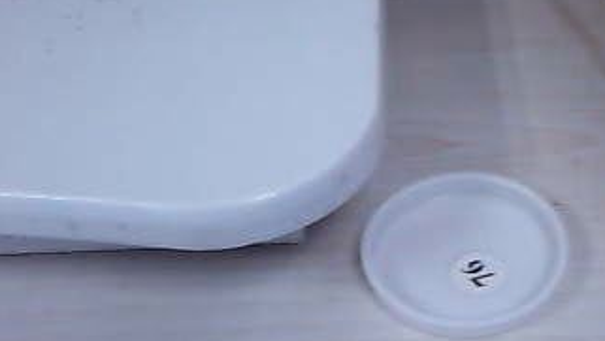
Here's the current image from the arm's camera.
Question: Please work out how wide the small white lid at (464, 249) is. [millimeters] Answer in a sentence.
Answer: The true width of the small white lid at (464, 249) is 67 millimeters.

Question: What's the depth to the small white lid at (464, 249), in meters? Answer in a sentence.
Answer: The small white lid at (464, 249) sits 0.291 meters from the camera.

